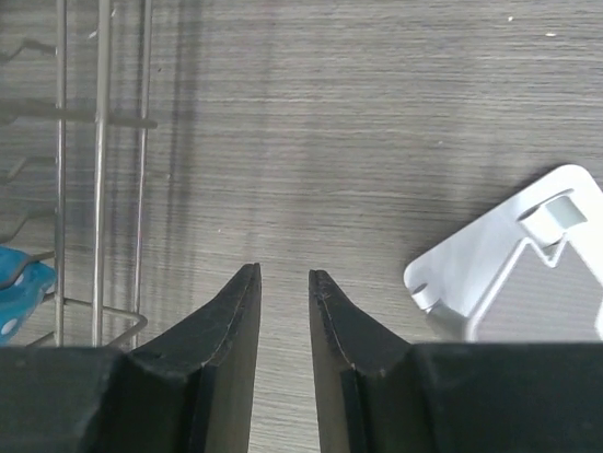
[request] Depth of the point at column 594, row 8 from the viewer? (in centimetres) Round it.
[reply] Roughly 22 cm.
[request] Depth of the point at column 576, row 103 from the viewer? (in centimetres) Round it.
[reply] Roughly 22 cm.
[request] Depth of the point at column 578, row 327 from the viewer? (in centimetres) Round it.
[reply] Roughly 17 cm.
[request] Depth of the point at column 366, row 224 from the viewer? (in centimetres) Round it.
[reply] Roughly 25 cm.
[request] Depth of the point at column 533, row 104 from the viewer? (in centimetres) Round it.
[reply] Roughly 23 cm.
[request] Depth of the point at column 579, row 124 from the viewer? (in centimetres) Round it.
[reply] Roughly 22 cm.
